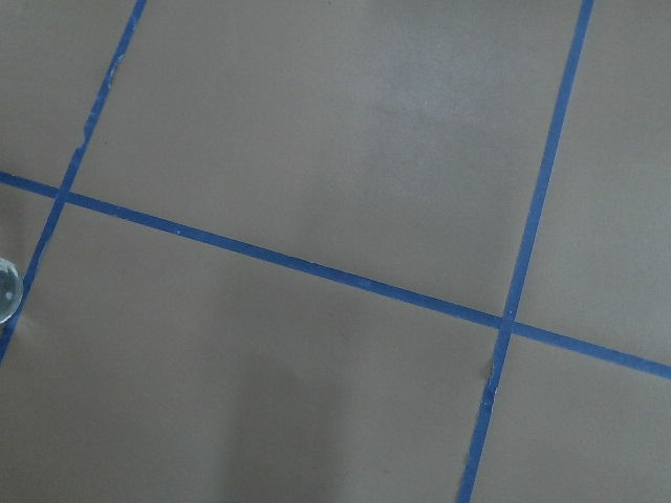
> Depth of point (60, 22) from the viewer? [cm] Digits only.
46.0
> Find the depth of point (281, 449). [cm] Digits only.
39.0
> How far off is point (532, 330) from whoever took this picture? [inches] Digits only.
15.6
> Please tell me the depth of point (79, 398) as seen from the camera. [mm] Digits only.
402
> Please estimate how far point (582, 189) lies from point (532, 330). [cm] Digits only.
13.0
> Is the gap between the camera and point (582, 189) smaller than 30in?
yep
